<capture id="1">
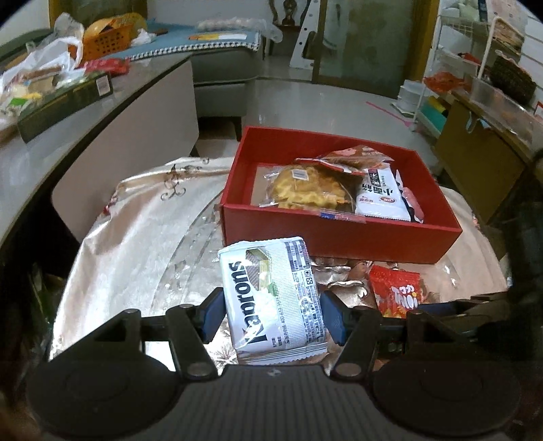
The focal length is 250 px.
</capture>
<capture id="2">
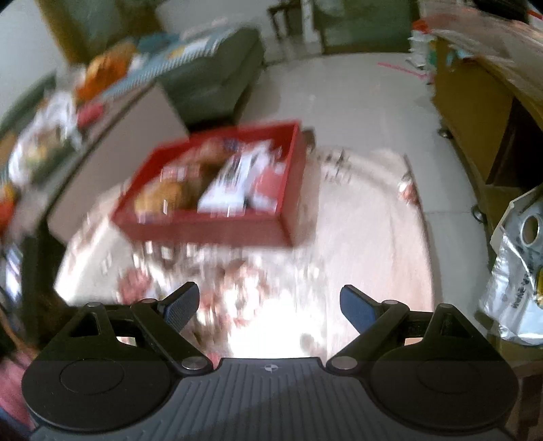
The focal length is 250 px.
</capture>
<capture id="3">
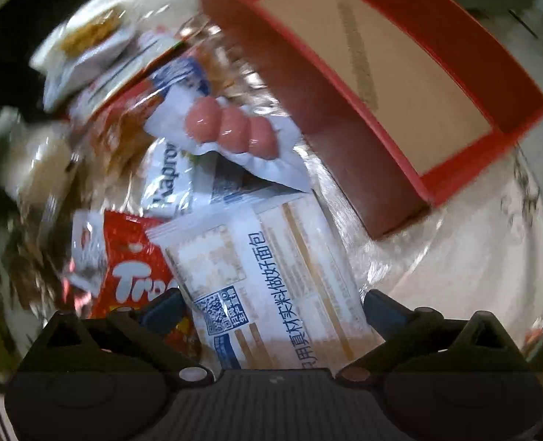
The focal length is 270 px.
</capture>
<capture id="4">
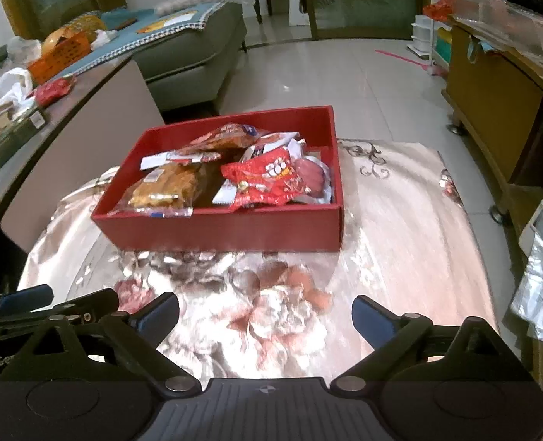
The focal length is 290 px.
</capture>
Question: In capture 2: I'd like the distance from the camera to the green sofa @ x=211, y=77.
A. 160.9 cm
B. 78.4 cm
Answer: B. 78.4 cm

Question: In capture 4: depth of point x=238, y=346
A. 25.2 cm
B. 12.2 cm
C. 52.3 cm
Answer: A. 25.2 cm

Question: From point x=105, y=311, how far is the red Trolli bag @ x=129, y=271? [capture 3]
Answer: 2.8 cm.

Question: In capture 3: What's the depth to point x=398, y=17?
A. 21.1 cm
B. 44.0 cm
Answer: A. 21.1 cm

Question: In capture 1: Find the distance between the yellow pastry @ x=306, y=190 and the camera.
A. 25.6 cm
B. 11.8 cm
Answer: A. 25.6 cm

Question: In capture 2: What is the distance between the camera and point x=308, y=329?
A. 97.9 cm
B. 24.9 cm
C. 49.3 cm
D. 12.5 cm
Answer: B. 24.9 cm

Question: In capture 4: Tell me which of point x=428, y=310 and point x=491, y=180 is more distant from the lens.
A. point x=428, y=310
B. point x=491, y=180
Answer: B. point x=491, y=180

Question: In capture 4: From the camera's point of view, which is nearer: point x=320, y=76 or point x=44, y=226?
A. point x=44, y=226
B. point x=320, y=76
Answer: A. point x=44, y=226

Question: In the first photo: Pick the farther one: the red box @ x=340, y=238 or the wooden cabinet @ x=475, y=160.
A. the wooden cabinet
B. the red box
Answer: A. the wooden cabinet

